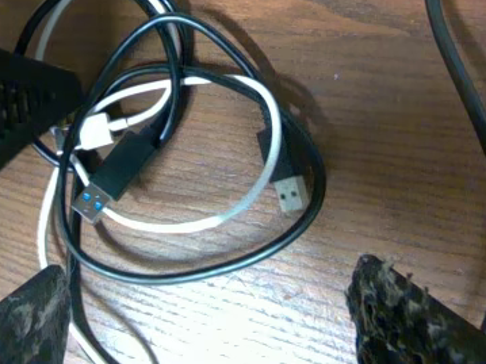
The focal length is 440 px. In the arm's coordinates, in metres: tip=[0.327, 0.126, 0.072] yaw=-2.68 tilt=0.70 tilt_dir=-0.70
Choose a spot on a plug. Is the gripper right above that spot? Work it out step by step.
Plug: at (287, 179)
Where the gripper would land: (268, 279)
Error right in the picture: about 0.010 m
Error up in the picture: about 0.038 m
Picture right, in the arm's axes = (cos(yaw), sin(yaw)) = (cos(-2.68), sin(-2.68)) = (-0.895, -0.445)
Picture up, in the arm's axes = (-sin(yaw), cos(yaw)) = (0.445, -0.895)
Move = error right * picture right + error up * picture up = 0.010 * (-0.895, -0.445) + 0.038 * (0.445, -0.895) = (0.008, -0.038) m
New position = tip + move = (0.327, 0.126) + (0.008, -0.038) = (0.335, 0.088) m
Length of the move = sqrt(0.008^2 + (-0.038)^2) = 0.039 m
Lined up (within 0.02 m)? 0.039 >= 0.02, so no
